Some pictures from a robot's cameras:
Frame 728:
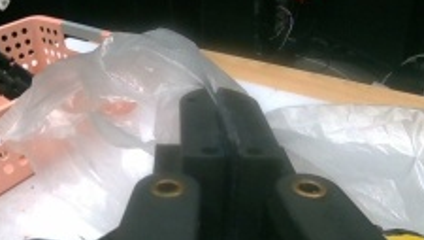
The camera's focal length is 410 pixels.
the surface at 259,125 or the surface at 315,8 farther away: the surface at 315,8
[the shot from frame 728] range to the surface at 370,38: 193 cm
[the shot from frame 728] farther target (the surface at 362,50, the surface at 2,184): the surface at 362,50
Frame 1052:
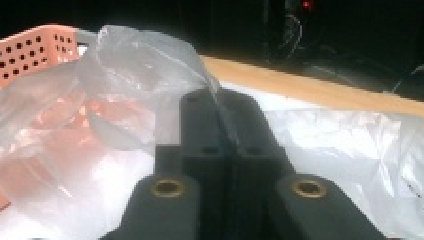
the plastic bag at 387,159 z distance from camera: 37 cm
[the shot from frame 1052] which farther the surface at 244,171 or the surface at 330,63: the surface at 330,63
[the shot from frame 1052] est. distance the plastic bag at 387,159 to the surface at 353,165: 3 cm
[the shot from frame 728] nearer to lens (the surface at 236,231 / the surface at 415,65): the surface at 236,231
